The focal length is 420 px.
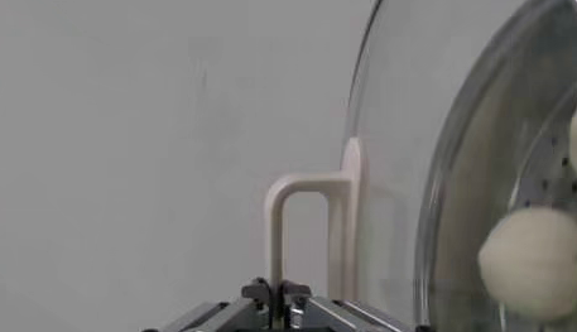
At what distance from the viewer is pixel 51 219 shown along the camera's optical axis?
20.42 inches

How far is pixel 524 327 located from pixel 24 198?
569 mm

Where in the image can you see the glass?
[400, 145]

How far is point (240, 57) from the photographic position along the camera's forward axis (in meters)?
0.54

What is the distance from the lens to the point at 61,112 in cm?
52.3

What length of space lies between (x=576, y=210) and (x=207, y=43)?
430 mm

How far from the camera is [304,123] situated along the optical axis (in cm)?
54.6

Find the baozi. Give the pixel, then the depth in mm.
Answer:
[534, 263], 282 mm

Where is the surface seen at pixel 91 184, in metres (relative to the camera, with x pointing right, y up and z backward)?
(-0.259, -0.025, -0.524)

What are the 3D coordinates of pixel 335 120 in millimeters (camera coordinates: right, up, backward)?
(59, 58, -548)

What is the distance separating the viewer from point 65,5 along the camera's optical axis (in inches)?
20.75

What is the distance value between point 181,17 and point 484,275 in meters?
0.45

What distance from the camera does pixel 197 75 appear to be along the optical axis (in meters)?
0.54

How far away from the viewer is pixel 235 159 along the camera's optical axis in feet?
1.76

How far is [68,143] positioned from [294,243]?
0.33m

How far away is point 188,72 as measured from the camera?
537mm
